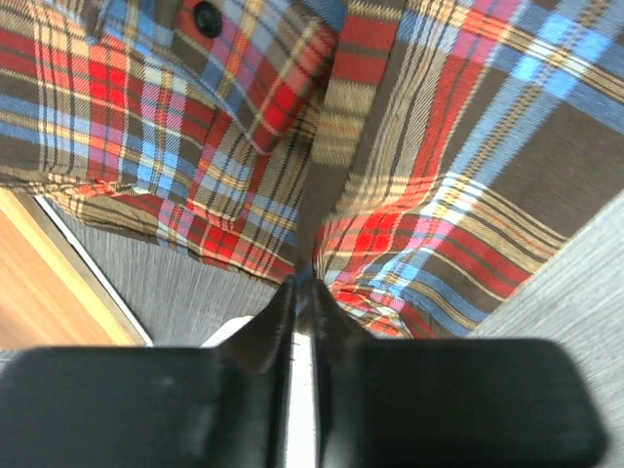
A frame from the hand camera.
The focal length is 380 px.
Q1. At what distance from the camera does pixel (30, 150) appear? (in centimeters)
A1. About 19 centimeters.

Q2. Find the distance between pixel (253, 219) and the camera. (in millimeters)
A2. About 198 millimeters.

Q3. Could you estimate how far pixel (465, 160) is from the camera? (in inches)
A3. About 6 inches.

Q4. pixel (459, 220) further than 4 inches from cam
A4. Yes.

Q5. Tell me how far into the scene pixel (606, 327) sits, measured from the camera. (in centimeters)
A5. About 20 centimeters.

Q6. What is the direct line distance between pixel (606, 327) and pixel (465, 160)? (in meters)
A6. About 0.13 meters.

